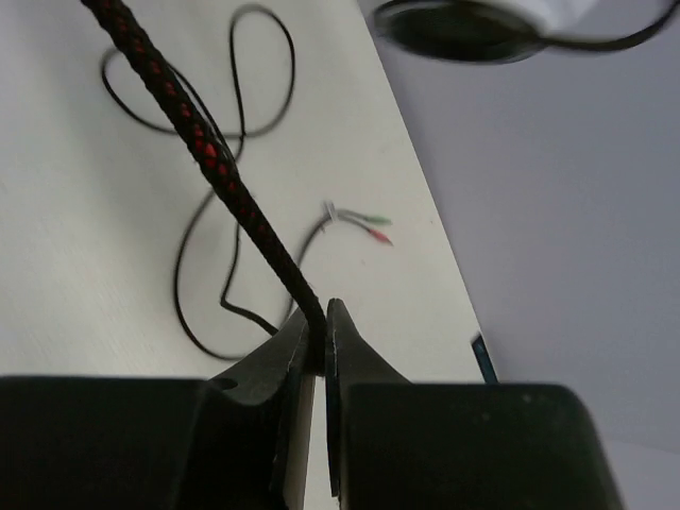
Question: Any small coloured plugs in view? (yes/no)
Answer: yes

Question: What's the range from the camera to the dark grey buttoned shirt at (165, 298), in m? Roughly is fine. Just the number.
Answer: not in frame

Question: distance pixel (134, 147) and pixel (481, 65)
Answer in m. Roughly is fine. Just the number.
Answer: 0.41

